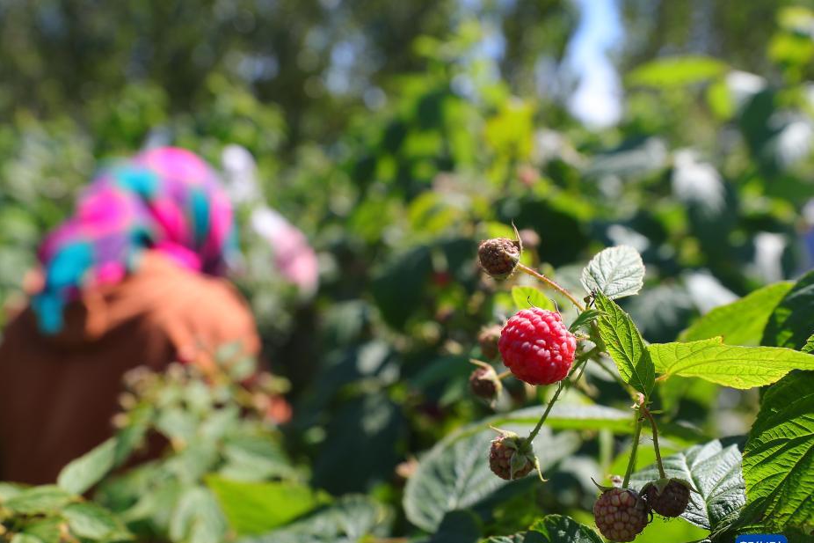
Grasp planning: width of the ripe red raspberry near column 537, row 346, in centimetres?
2.0 centimetres
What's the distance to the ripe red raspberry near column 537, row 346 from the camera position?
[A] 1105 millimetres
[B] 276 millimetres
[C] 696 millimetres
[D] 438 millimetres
B
